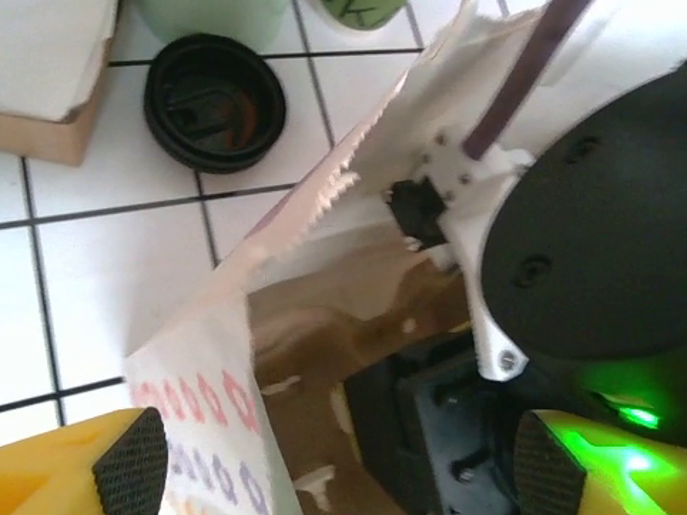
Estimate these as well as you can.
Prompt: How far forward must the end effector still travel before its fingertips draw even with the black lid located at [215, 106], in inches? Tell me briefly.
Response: 11.6 inches ahead.

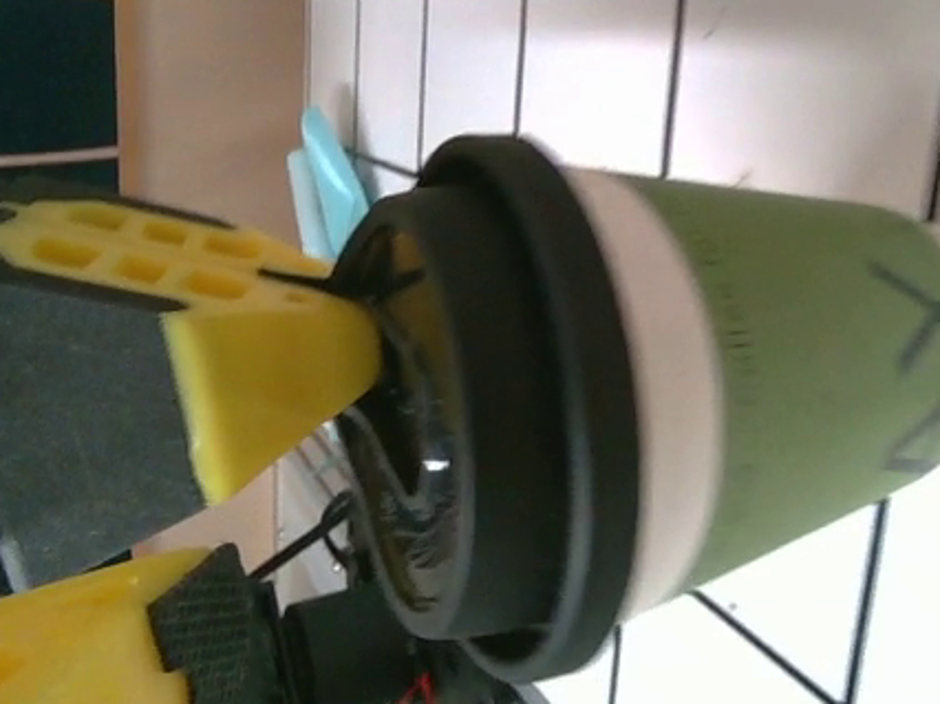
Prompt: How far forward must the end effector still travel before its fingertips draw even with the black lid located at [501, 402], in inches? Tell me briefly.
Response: 1.0 inches ahead.

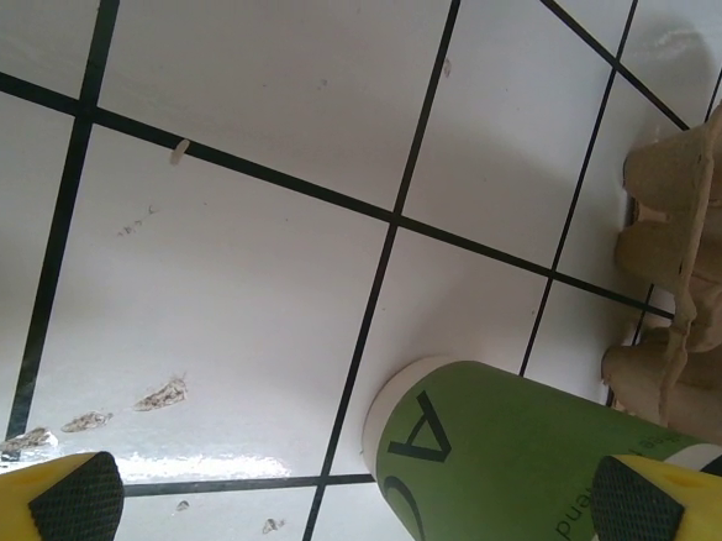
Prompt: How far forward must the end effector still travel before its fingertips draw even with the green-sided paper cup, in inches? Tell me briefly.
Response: 1.3 inches ahead.

